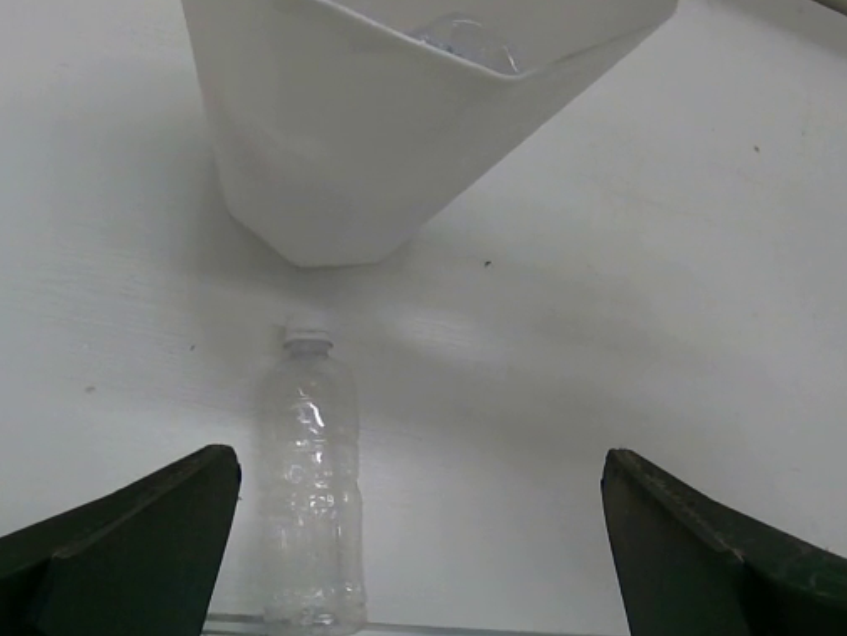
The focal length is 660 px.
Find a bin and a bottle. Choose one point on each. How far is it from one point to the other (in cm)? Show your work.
Bin: at (369, 146), depth ≈ 28.4 cm
Bottle: at (314, 499), depth ≈ 45.6 cm
Difference across the image ≈ 19.0 cm
Depth difference = 45.6 - 28.4 = 17.2 cm
Straight-line distance = √(difference across the image² + depth difference²) = √(19.0² + 17.2²) = 25.6 cm
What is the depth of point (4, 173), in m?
0.428
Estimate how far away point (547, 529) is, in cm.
51.2
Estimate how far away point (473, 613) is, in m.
0.481
